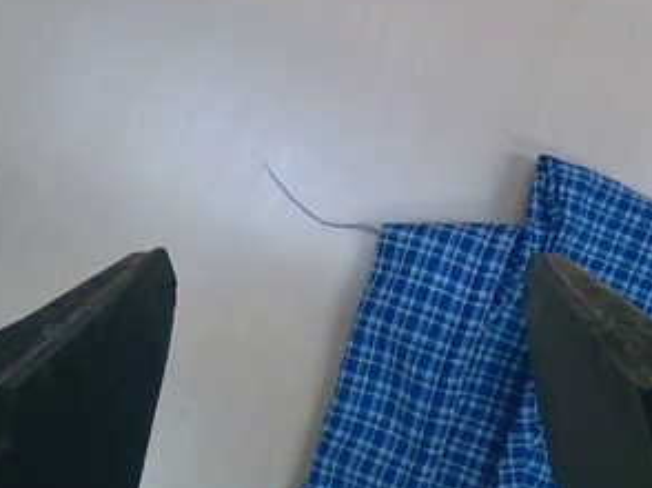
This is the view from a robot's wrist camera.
Tell me the distance between the camera and the spot at 87,240.
Answer:
approx. 0.283 m
Tell me the distance between the camera and the spot at 584,209.
Answer:
approx. 0.280 m
Tell me the distance between the camera and the spot at 273,464.
Answer:
approx. 0.283 m
Tell me the distance between the camera and the spot at 311,196.
Answer:
approx. 0.285 m
Tell me the distance between the camera and the spot at 637,3.
Answer:
approx. 0.290 m
